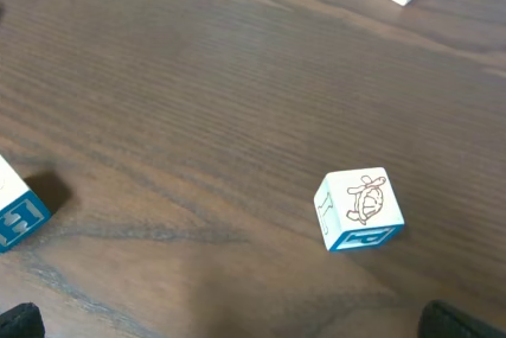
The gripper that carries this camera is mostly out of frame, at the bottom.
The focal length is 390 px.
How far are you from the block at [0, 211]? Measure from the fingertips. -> about 124 millimetres
